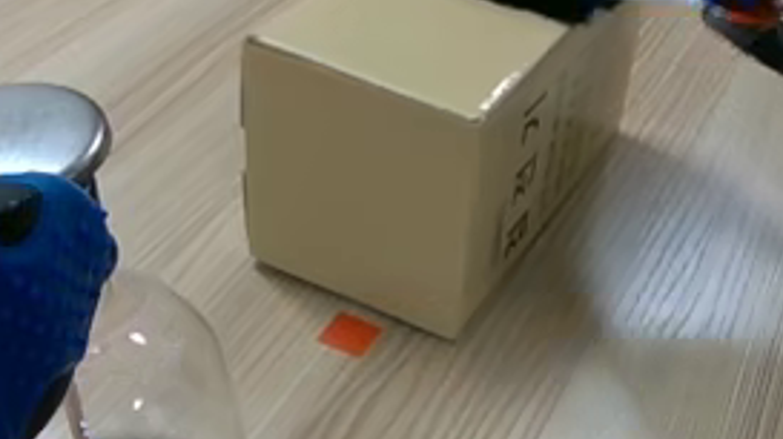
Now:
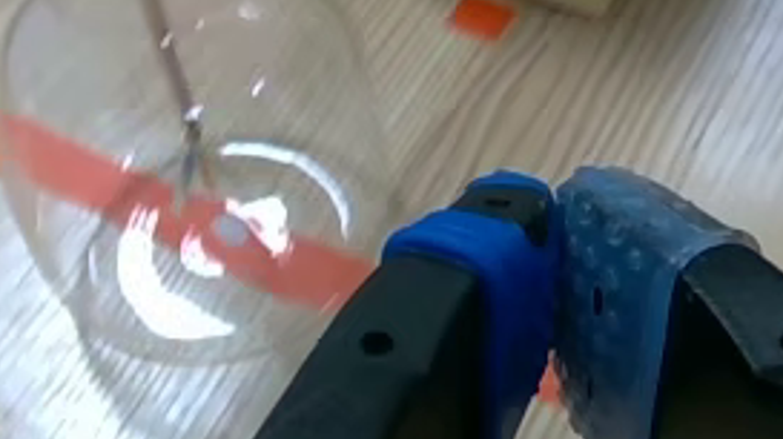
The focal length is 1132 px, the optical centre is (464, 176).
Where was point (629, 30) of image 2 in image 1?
[475, 352]
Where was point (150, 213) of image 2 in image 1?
out of view
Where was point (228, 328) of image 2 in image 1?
out of view
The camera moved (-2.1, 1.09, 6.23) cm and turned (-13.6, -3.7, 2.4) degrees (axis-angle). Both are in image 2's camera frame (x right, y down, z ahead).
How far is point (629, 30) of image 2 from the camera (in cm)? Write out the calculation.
In image 1: (475, 352)
Lens distortion: small
Corrected for the turn = (475, 352) rotated by (13.6, 3.7, -2.4) degrees = (550, 80)
Shift in x = 550 - 629 = -79 px
Pixels from centre = 550 - 464 = 86 px
Depth = (focal length * move right - pixels from centre * move ahead) / shift = (1132 * (-2.1) - 86 * 6.23) / (-79) = (-2377.2 - 535.78) / (-79) = -2912.98 / (-79) = 36.9 cm
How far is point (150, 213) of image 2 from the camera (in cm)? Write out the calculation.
In image 1: out of view, so can't triangulate
Estimated depth: about 25.4 cm
